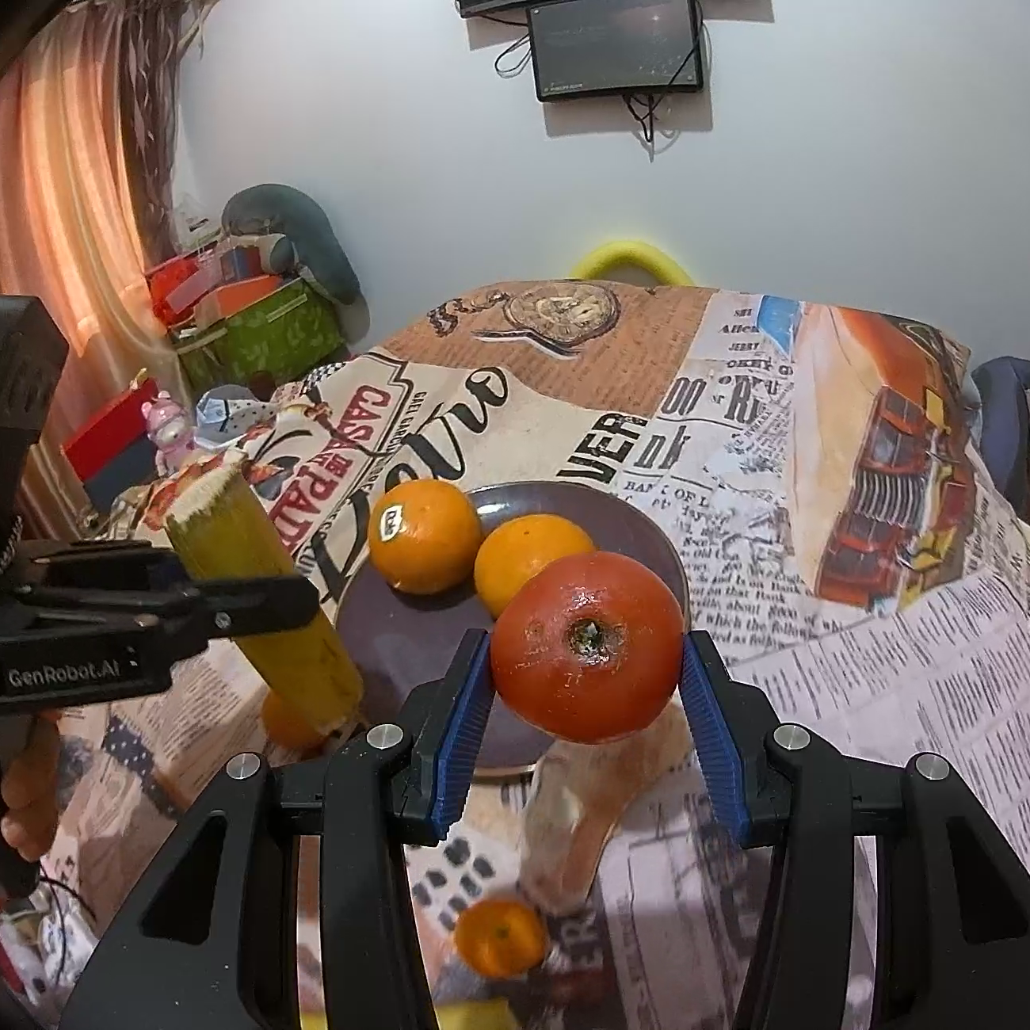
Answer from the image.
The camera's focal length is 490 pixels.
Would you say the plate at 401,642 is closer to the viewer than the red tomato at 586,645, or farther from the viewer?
farther
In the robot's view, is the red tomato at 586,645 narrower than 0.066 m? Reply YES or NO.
YES
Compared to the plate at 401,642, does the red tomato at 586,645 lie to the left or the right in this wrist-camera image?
right
